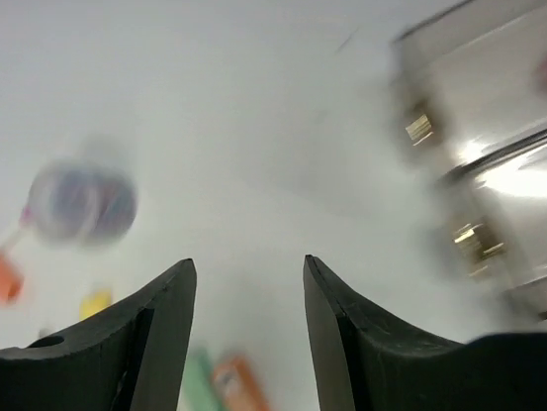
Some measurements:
The distance between the lens and the surface at x=246, y=306 is 11 inches.
The surface at x=459, y=98 has a depth from the camera of 10 inches.
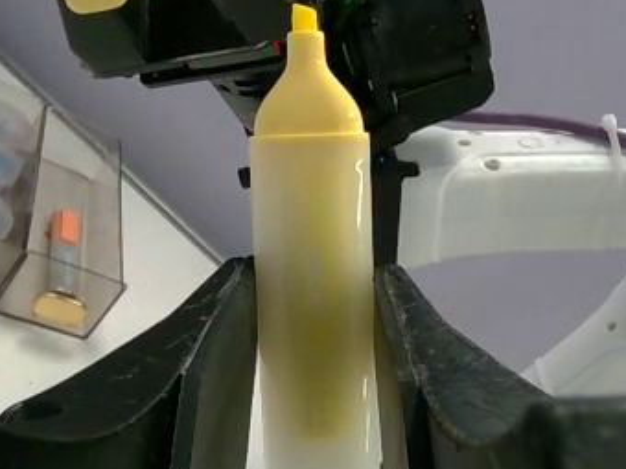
The distance between the lens and the surface at x=400, y=383 is 3 inches.
The surface at x=76, y=361 has a depth from the camera of 22 inches.
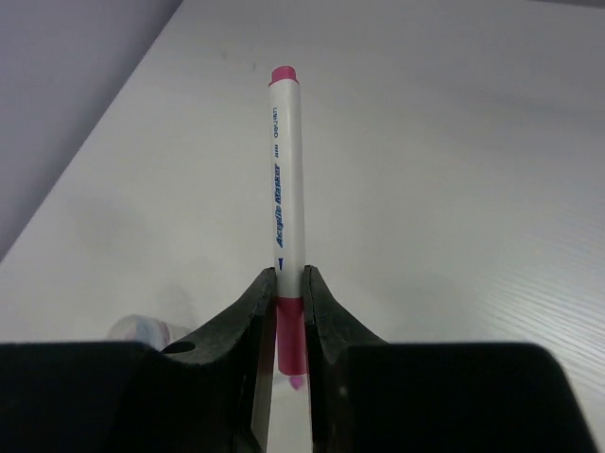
The distance between the lens and the surface at x=53, y=232 is 17 inches.
The surface at x=591, y=353 has a depth from the camera of 9 inches.
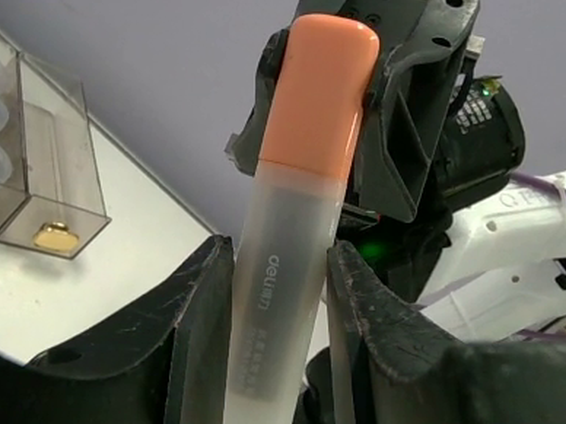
The distance between the lens and the surface at x=382, y=162 is 7 inches.
The surface at x=270, y=408 has a depth from the camera of 6 inches.
